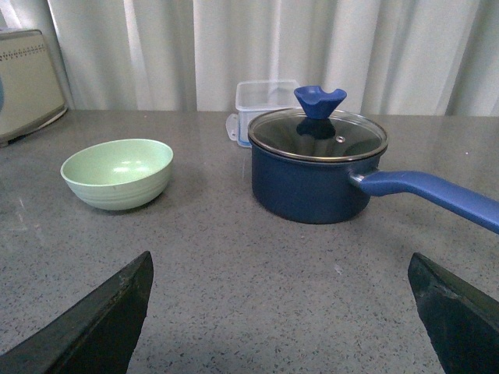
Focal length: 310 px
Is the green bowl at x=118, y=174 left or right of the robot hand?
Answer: left
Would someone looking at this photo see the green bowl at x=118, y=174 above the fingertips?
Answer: yes
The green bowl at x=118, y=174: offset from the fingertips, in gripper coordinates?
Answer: left: 19.2 cm, down: 12.7 cm and forward: 30.8 cm
